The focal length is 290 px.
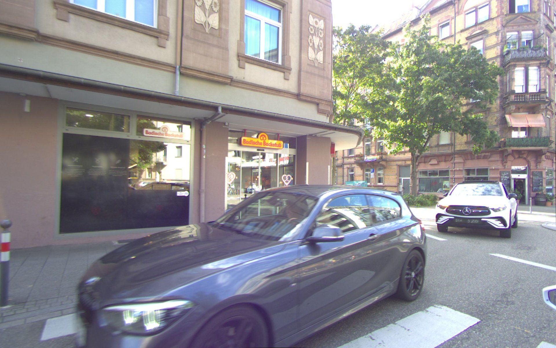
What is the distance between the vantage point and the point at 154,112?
23.1 ft

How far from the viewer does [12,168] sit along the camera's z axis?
5638mm

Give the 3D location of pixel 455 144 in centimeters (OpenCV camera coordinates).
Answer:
(1660, -282, 2689)

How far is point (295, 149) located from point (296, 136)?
1.43ft

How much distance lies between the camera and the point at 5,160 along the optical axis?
558 centimetres

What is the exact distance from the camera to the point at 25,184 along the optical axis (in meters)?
5.73

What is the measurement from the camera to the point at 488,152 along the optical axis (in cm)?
2465

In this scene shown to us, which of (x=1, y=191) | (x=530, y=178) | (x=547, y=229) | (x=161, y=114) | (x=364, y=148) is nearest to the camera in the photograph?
(x=1, y=191)

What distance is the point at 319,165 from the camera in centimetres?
1006

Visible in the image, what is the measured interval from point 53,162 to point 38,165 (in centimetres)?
26

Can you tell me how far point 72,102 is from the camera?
6154 millimetres

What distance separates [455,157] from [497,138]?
377cm

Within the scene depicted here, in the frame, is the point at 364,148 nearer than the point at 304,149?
No

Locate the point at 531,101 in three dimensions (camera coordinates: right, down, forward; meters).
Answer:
(20.17, -5.78, 22.86)

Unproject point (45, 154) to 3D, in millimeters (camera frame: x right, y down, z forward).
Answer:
(-4865, -438, 5911)

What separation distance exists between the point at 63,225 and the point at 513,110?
30862 mm

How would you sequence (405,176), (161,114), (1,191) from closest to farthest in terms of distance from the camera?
(1,191)
(161,114)
(405,176)

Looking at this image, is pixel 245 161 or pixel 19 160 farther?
pixel 245 161

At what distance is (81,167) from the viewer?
6261 millimetres

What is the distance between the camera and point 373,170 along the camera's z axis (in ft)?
115

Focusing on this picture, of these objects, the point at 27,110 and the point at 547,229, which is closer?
the point at 27,110

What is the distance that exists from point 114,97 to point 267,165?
10.2m

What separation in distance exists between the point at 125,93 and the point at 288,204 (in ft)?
14.8
